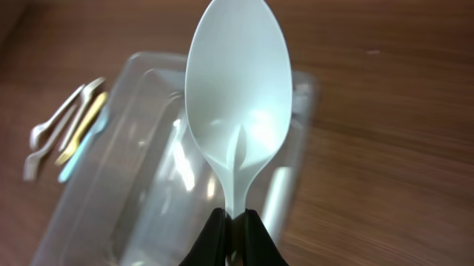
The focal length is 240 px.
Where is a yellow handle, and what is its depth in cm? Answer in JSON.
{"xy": [99, 102], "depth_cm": 47.6}
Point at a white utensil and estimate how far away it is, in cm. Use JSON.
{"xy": [238, 93], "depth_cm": 13.2}
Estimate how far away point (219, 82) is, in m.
0.13
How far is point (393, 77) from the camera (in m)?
0.31
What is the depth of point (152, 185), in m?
0.38
